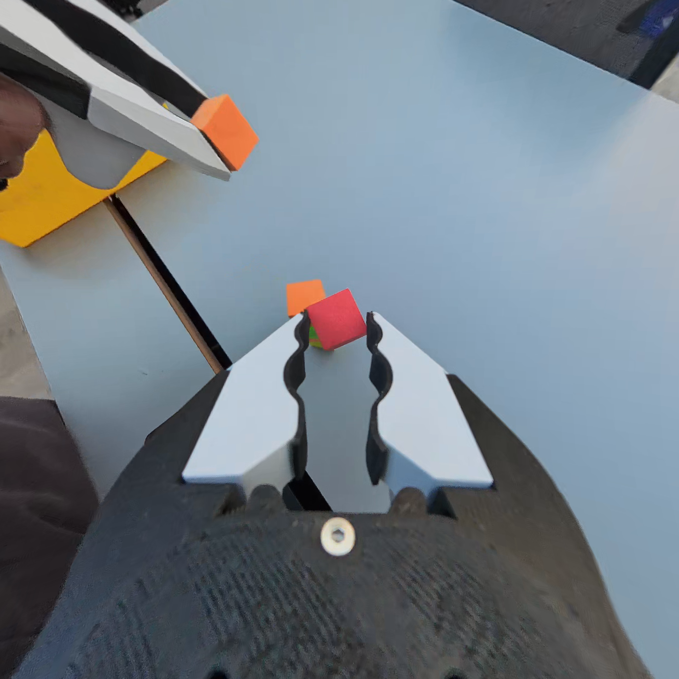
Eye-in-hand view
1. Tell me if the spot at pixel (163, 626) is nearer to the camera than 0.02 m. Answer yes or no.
No
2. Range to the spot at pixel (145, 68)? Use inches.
The camera is 5.9 in from the spot at pixel (145, 68).
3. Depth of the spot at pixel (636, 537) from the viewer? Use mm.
217 mm.
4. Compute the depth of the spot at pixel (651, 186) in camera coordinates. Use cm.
The camera is 30.3 cm from the spot at pixel (651, 186).
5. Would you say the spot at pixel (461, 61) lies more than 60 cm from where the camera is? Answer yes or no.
No
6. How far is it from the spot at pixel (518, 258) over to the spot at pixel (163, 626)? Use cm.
I get 35.7 cm.
